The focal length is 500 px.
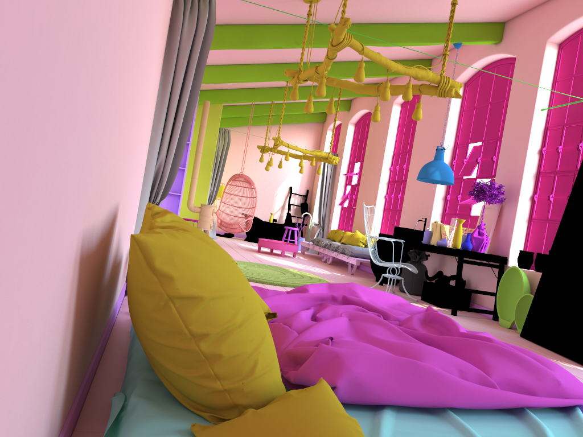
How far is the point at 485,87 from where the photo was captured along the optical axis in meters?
7.83

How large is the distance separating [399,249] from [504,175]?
229 centimetres

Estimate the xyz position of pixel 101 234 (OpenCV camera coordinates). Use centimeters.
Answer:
(-67, 3, 177)

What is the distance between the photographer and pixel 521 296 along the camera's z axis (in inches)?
237

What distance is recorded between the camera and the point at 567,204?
17.8 feet

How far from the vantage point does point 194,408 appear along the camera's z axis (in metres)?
1.58

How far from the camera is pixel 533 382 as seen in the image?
2160 millimetres

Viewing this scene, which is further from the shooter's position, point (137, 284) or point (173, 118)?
point (173, 118)

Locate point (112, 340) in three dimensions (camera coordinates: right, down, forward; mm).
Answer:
(-1026, 666, 2893)

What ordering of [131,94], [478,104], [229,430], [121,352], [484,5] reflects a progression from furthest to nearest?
1. [478,104]
2. [484,5]
3. [121,352]
4. [131,94]
5. [229,430]

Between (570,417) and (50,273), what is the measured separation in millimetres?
2124

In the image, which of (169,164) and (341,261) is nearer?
(169,164)

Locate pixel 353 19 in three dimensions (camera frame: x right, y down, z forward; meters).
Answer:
(0.80, -2.65, 6.52)

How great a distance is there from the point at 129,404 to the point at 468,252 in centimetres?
534

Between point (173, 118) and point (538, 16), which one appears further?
point (538, 16)

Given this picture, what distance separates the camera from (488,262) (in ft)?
21.6

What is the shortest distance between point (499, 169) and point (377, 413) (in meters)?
5.82

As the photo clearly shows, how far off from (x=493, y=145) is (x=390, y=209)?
3.24 m

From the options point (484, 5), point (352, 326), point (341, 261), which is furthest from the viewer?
point (341, 261)

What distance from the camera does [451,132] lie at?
330 inches

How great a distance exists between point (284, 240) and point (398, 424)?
1213 centimetres

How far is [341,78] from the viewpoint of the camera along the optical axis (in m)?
8.88

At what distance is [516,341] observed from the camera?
5.11 m
